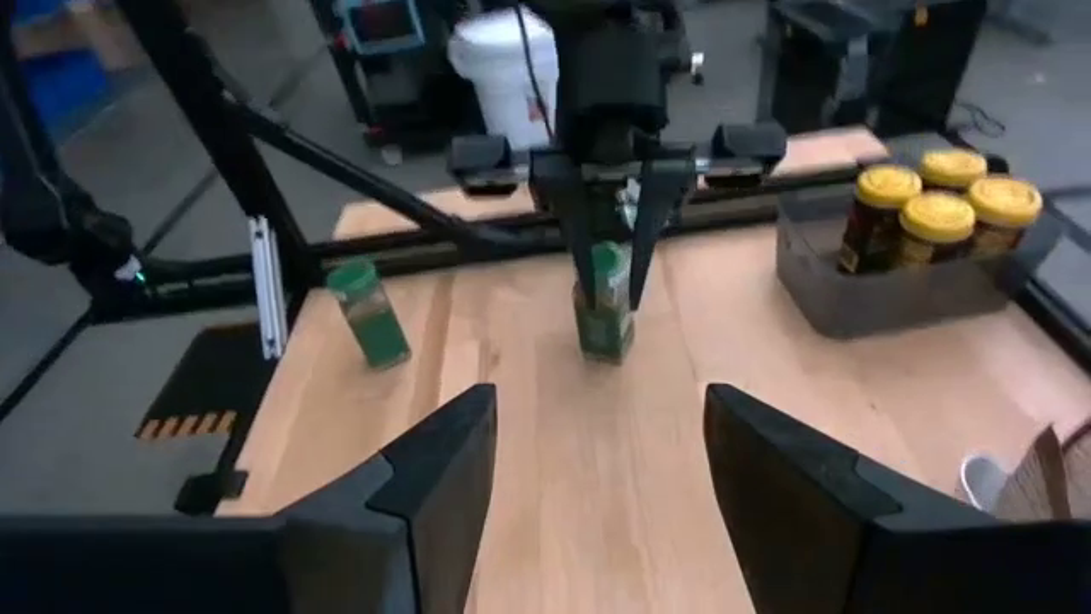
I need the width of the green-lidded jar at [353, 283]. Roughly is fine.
Best guess: 39 millimetres.
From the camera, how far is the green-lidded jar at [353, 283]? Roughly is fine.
That's 489 millimetres.
